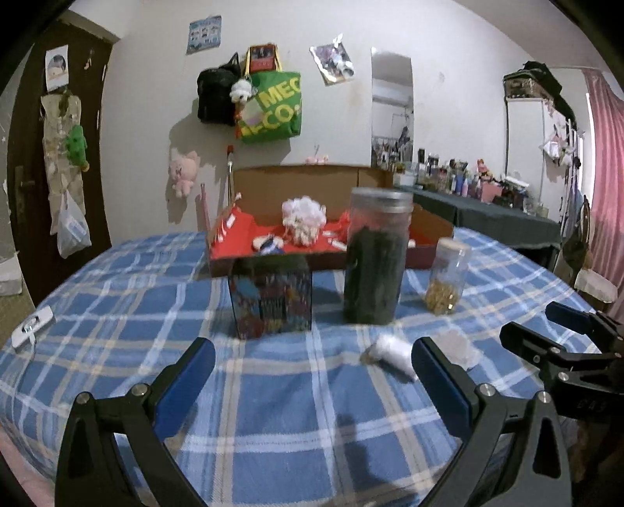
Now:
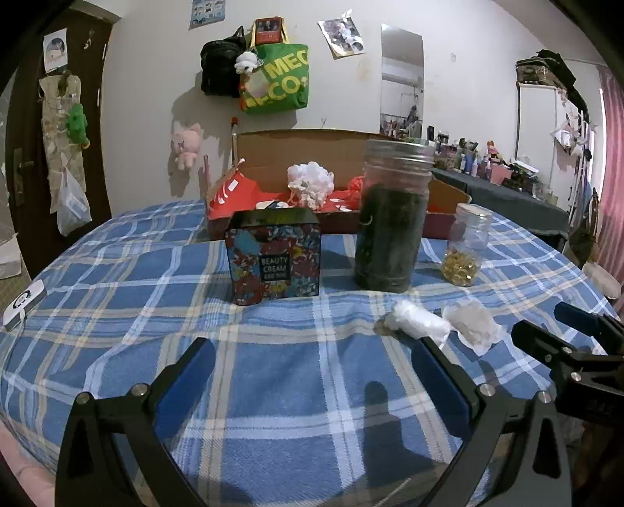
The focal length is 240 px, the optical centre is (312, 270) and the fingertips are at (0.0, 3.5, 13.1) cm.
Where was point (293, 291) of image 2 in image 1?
[289, 327]
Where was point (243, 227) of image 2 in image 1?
[244, 274]
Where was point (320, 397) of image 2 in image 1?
[314, 418]
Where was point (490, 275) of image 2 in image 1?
[473, 302]
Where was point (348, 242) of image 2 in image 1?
[338, 277]
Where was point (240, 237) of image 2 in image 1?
[242, 283]
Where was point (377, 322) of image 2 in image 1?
[363, 353]
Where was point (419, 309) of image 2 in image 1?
[400, 341]
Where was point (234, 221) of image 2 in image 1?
[236, 268]
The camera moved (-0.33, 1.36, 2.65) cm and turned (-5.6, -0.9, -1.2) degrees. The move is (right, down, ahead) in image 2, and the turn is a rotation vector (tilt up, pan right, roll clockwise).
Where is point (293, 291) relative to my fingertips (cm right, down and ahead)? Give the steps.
In image 1: (289, 327)
Lens distortion: too large to triangulate
Estimated depth ≈ 18.8 cm
Right of the camera = (x − centre x) × depth ÷ focal length = (293 − 312) × 18.8 ÷ 240 = -1.5 cm
Down from the camera = (y − centre y) × depth ÷ focal length = (291 − 270) × 18.8 ÷ 240 = 1.6 cm
From the fingertips = (right, down, depth) − fingertips = (-1.5, 1.6, 18.8) − (0.0, 3.5, 13.1) = (-1.5, -1.9, 5.7) cm
Between the fingers? no
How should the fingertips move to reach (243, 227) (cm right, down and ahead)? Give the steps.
In image 1: (244, 274)
Lens distortion: too large to triangulate
Estimated depth ≈ 15.5 cm
Right of the camera ≈ -4.6 cm
Down from the camera ≈ -2.9 cm
From the fingertips = (right, down, depth) − fingertips = (-4.6, -2.9, 15.5) − (0.0, 3.5, 13.1) = (-4.6, -6.4, 2.4) cm
Between the fingers? no
